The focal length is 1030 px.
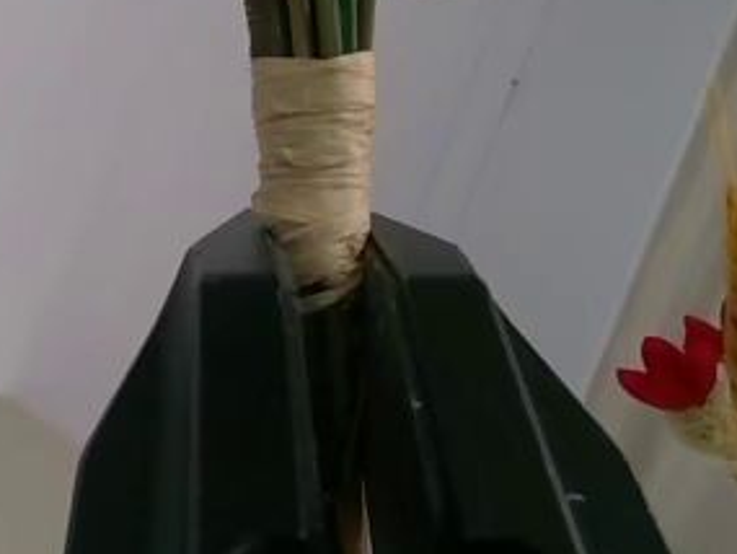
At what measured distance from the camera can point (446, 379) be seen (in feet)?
0.239

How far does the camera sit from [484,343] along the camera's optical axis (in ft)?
0.252

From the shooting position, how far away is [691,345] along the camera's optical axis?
26.7cm

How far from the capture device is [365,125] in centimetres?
9.0

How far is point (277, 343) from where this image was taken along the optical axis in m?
0.071

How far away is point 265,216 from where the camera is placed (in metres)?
0.090

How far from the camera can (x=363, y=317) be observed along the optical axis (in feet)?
0.283

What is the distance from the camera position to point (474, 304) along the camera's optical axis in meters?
0.081

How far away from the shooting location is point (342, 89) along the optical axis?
8.8 centimetres

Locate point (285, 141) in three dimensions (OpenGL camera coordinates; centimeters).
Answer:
(-0.7, 1.2, -8.8)
